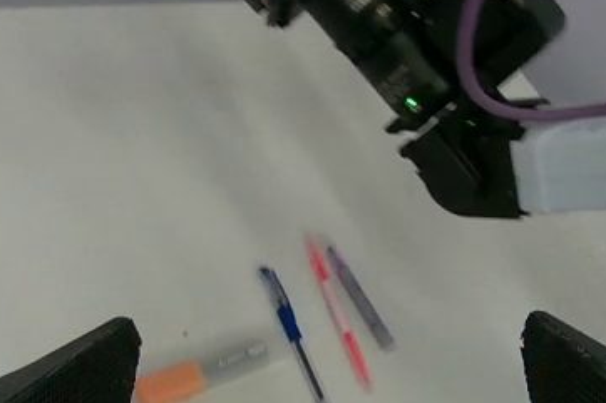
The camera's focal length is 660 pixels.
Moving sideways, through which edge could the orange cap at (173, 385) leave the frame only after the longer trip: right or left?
right
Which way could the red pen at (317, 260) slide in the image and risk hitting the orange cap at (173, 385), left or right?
left
